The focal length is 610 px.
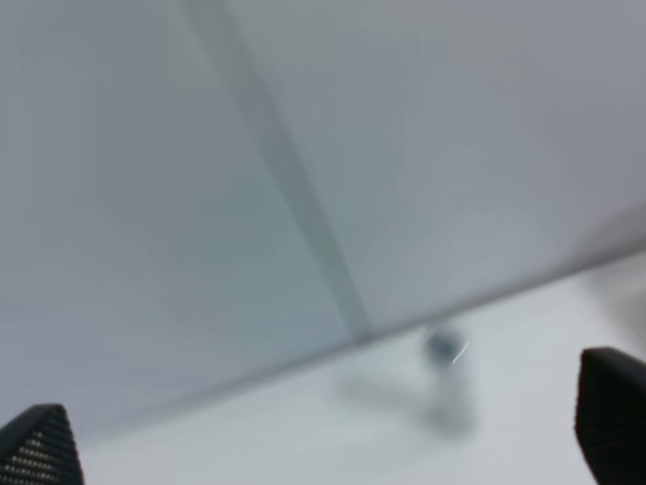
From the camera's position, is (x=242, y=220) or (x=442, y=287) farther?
(x=442, y=287)

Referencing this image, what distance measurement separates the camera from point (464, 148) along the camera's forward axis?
0.536m

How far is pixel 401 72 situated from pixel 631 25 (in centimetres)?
19.3

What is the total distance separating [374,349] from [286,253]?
164 millimetres

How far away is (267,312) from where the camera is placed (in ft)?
2.021

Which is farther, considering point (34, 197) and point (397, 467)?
point (397, 467)

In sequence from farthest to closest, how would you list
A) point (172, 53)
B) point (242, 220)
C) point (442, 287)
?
1. point (442, 287)
2. point (242, 220)
3. point (172, 53)

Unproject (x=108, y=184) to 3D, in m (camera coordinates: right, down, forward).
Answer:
(-0.173, -0.049, 0.485)

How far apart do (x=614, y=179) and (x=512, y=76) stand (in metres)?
0.182

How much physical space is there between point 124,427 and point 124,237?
0.233 m

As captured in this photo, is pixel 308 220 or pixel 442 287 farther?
pixel 442 287

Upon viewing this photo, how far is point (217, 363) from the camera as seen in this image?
642mm

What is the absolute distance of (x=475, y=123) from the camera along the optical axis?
0.523m

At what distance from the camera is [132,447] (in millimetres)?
643

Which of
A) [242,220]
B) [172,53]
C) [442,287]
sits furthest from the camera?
[442,287]

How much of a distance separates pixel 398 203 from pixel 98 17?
0.288 metres

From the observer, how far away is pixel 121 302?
1.866 ft

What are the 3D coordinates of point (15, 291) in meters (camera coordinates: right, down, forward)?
(-0.271, 0.039, 0.535)

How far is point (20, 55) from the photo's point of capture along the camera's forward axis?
40.8 centimetres

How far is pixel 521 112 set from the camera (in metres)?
0.526

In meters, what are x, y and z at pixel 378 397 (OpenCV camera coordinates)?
(0.050, 0.154, 0.622)

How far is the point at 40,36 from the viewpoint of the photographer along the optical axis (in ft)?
1.325

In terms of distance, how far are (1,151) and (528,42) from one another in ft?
1.329
